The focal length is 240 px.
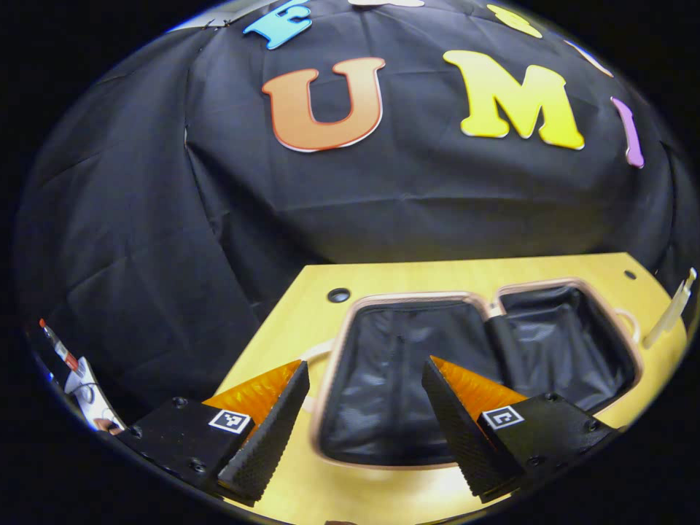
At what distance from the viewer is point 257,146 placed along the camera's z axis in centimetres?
47.6

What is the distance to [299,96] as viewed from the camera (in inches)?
15.92

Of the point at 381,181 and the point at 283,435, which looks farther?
the point at 381,181

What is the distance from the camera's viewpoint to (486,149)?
37.9 cm

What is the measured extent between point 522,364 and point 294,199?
57.7 centimetres

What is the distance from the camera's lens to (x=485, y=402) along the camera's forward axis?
72mm

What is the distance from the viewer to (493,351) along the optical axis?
0.248m

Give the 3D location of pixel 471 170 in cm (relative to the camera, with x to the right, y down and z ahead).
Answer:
(25.4, -22.5, 41.4)

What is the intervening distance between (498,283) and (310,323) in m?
0.406

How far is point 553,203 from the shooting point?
0.384 metres

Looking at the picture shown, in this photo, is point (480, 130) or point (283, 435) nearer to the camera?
point (283, 435)

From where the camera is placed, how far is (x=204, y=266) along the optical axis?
57.1 cm

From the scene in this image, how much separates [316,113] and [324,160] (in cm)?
13.6

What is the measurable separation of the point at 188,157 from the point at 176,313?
0.488 m

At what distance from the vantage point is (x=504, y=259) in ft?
1.628

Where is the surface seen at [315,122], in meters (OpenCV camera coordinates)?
(-0.085, -0.356, 0.435)

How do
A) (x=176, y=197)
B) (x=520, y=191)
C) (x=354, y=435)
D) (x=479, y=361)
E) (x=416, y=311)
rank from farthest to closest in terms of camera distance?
(x=176, y=197) → (x=520, y=191) → (x=416, y=311) → (x=479, y=361) → (x=354, y=435)

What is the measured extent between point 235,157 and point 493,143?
607mm

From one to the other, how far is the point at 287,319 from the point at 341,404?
0.254 metres

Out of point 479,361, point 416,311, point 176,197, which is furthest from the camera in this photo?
point 176,197

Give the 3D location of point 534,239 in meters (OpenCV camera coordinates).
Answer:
(0.460, -0.069, 0.451)

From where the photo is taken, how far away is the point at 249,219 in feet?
1.925
